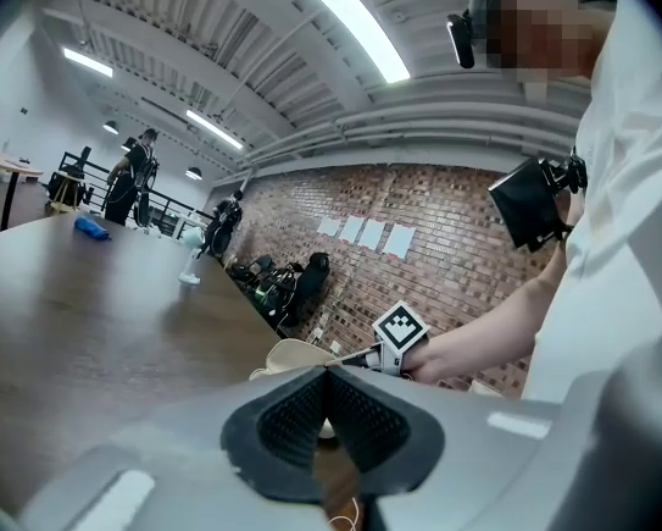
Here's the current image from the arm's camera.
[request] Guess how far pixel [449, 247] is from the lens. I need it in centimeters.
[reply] 131 cm
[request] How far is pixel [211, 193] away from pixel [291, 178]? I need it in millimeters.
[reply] 3158 mm
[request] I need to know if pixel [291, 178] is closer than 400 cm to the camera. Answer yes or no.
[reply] Yes
